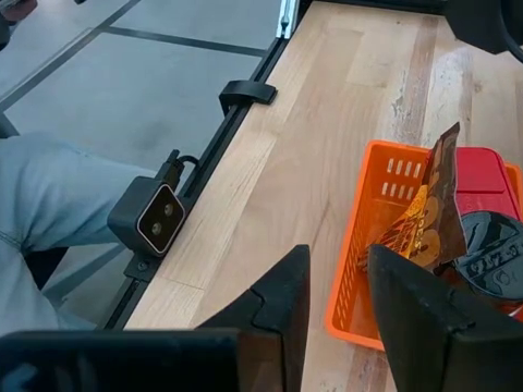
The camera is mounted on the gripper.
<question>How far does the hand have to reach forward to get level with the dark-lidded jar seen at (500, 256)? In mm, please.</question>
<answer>The dark-lidded jar seen at (500, 256) is 40 millimetres ahead.</answer>
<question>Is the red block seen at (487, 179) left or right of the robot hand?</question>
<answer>Right, judging by the image.</answer>
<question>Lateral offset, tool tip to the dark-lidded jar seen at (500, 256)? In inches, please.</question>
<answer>It's 3.0 inches to the right.</answer>
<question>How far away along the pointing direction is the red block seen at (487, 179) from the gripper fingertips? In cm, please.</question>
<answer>Close to 11.9 centimetres.</answer>
